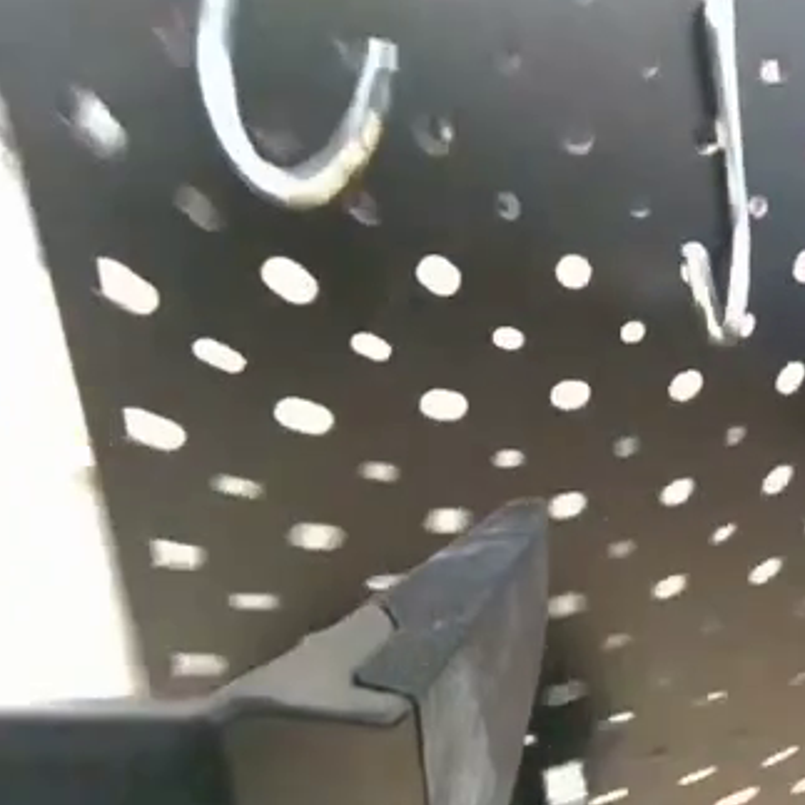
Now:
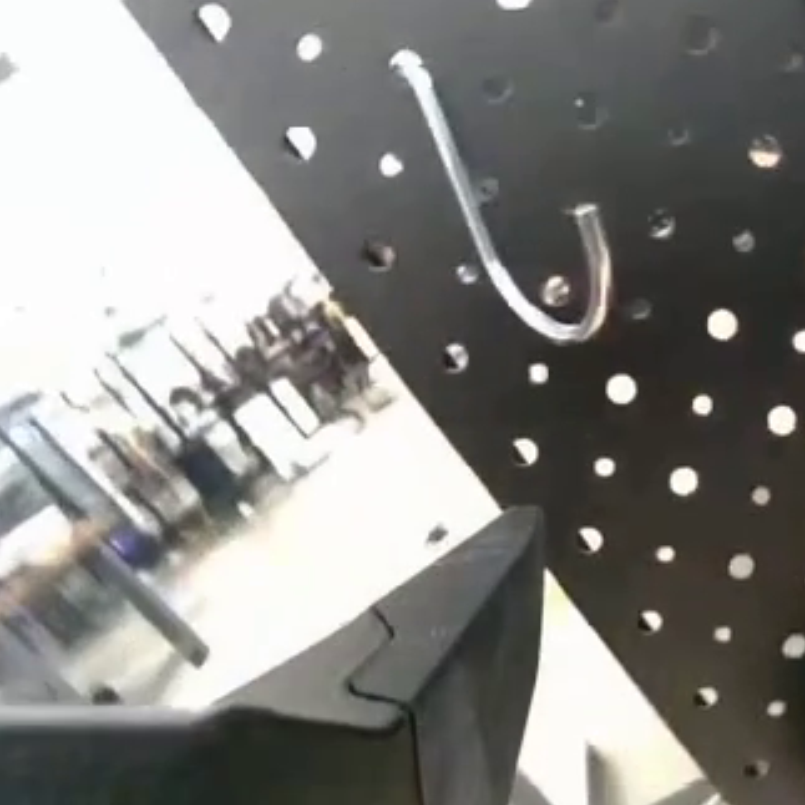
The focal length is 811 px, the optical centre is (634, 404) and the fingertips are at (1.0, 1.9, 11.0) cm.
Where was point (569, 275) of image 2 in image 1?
[304, 122]
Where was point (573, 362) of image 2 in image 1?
[250, 220]
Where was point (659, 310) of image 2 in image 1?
[382, 221]
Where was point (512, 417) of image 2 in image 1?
[127, 237]
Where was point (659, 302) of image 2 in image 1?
[386, 213]
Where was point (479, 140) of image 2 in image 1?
out of view
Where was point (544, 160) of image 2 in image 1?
out of view
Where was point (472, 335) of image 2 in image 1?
[132, 112]
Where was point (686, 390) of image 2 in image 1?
[357, 320]
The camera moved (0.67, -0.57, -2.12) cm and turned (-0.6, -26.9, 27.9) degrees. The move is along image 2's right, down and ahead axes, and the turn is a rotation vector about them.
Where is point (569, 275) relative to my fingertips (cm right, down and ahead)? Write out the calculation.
Match in image 1: (304, 122)
Lens distortion: small
With the camera's turn undone = (304, 122) rotated by (0.6, 26.9, -27.9) degrees = (603, 224)
Parallax in y = 224 - 275 = -51 px
Pixels from centre = 224 - 404 = -180 px
Depth = (focal length * move down - pixels from centre * move ahead) / parallax = (811 * (-0.57) - (-180) * (-2.12)) / (-51) = (-462.27 - 381.6) / (-51) = -843.87 / (-51) = 16.5 cm
Right of the camera = (x - centre x) * depth / focal length = (569 - 634) * 16.5 / 811 = -1.3 cm
Down from the camera = (y - centre y) * depth / focal length = (275 - 404) * 16.5 / 811 = -2.6 cm
From the fingertips = (right, down, depth) - fingertips = (-1.3, -2.6, 16.5) - (1.0, 1.9, 11.0) = (-2.3, -4.5, 5.5) cm
Would the fingertips close on that exact spot? no
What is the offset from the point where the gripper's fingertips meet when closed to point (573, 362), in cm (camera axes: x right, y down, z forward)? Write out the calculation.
Match in image 1: (250, 220)
Lens distortion: small
With the camera's turn undone = (250, 220) rotated by (0.6, 26.9, -27.9) degrees = (605, 326)
Parallax in y = 326 - 362 = -36 px
Pixels from centre = 326 - 404 = -78 px
Depth = (focal length * move down - pixels from centre * move ahead) / parallax = (811 * (-0.57) - (-78) * (-2.12)) / (-36) = (-462.27 - 165.36) / (-36) = -627.63 / (-36) = 17.4 cm
Right of the camera = (x - centre x) * depth / focal length = (573 - 634) * 17.4 / 811 = -1.3 cm
Down from the camera = (y - centre y) * depth / focal length = (362 - 404) * 17.4 / 811 = -0.9 cm
From the fingertips = (right, down, depth) - fingertips = (-1.3, -0.9, 17.4) - (1.0, 1.9, 11.0) = (-2.3, -2.8, 6.4) cm
Would the fingertips close on that exact spot? no
